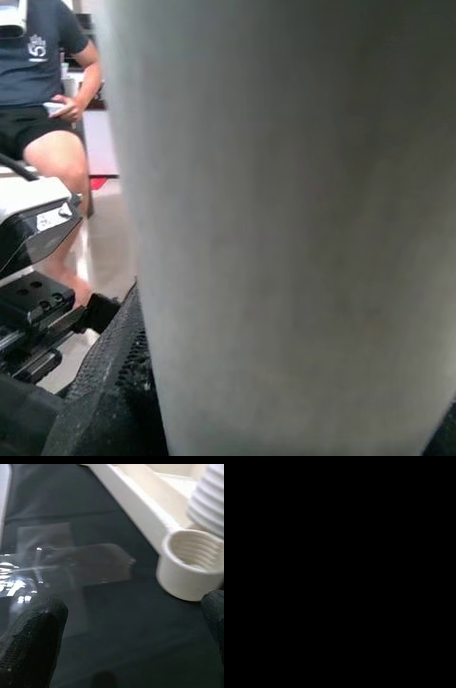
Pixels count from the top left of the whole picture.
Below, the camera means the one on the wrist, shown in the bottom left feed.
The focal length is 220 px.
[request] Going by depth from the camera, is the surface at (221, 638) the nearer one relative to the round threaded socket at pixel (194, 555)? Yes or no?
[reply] yes
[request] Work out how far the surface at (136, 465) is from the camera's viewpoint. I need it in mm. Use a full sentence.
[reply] The surface at (136, 465) sits 302 mm from the camera.
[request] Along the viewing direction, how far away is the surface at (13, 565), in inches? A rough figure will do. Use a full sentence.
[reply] Measured from the camera, the surface at (13, 565) is 8 in away.
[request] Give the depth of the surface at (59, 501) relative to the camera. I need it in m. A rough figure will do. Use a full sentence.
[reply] The surface at (59, 501) appears at a camera distance of 0.27 m.
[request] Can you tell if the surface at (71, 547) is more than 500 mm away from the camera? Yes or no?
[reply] no
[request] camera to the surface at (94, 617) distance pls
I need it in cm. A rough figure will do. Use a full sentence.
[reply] The estimated depth of the surface at (94, 617) from the camera is 15 cm.
